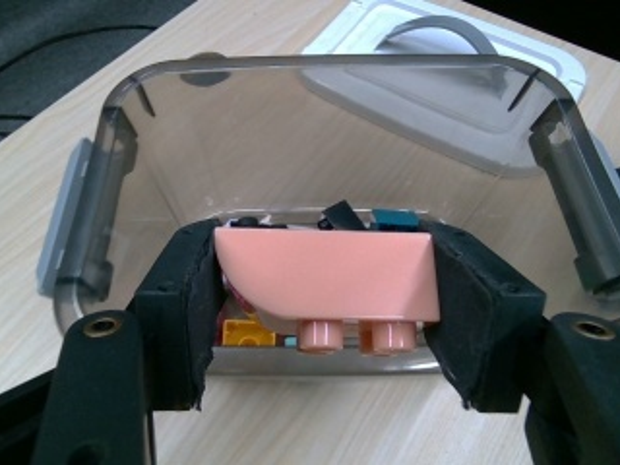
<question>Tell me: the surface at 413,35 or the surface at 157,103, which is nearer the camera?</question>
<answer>The surface at 157,103.</answer>
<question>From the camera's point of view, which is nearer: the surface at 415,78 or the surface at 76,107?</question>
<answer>The surface at 415,78.</answer>
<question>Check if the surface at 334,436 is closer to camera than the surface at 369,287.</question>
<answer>No.</answer>
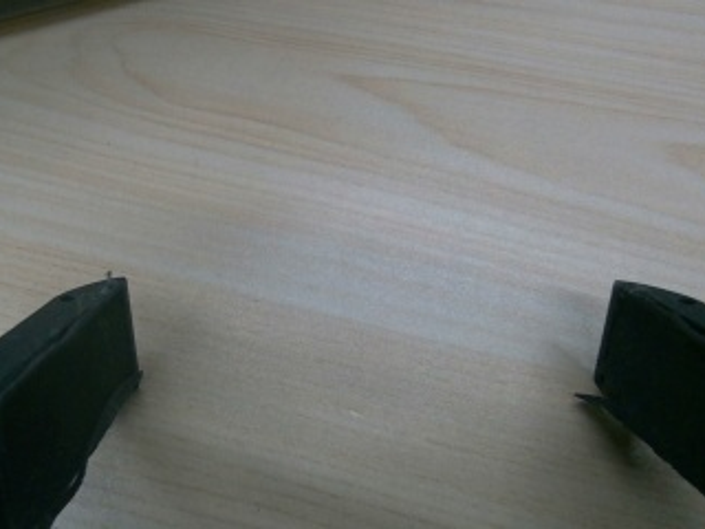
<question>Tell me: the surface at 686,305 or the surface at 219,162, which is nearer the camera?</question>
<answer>The surface at 686,305.</answer>
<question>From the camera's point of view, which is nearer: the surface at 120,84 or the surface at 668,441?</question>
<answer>The surface at 668,441.</answer>
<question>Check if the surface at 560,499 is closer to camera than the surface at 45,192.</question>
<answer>Yes.</answer>
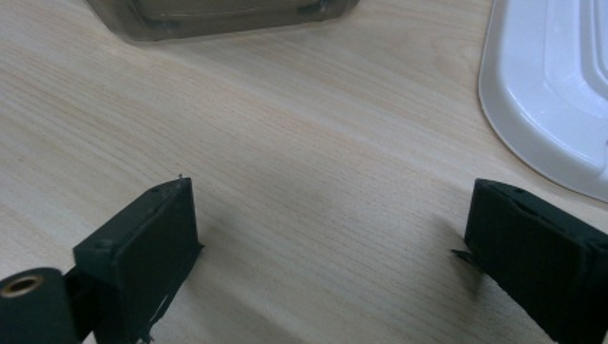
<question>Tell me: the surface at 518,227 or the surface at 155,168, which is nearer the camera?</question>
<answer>The surface at 518,227.</answer>
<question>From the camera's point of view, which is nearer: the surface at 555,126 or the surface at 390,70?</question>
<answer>The surface at 555,126.</answer>
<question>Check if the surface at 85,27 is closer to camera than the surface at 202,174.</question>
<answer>No.</answer>
